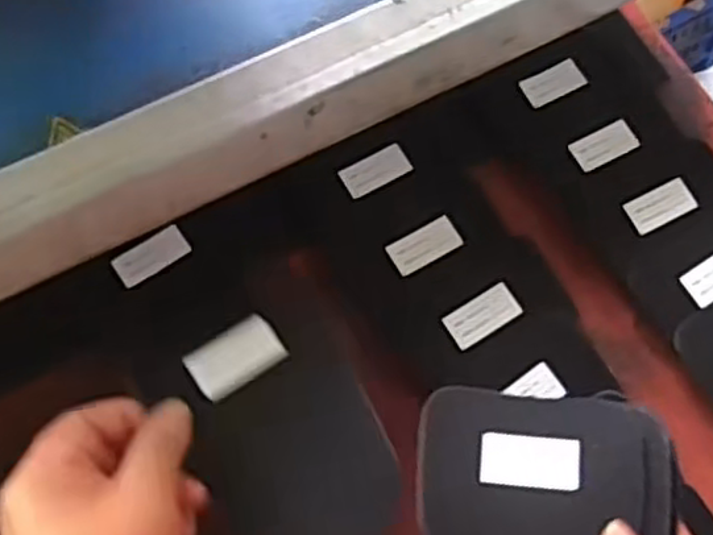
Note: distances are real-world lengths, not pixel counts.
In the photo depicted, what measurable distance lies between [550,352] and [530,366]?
0.52 inches

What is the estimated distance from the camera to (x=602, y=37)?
540 mm

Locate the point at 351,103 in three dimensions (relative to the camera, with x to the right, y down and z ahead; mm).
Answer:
(-1, -80, 420)

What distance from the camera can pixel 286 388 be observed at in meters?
0.419

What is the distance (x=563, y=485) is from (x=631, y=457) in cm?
3.2

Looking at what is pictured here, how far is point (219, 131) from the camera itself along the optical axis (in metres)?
0.403

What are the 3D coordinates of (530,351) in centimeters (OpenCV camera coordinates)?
(9.5, 4.5, 46.7)

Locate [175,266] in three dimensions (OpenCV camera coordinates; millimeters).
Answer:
(-99, -2, 505)

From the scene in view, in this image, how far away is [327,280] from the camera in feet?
1.603

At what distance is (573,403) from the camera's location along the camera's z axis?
384 mm

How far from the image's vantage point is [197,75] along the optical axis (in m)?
0.411

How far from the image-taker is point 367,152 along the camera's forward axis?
0.526 metres

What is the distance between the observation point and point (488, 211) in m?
0.496

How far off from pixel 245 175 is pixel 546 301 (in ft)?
0.573

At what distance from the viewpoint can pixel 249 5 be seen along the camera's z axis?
426 millimetres
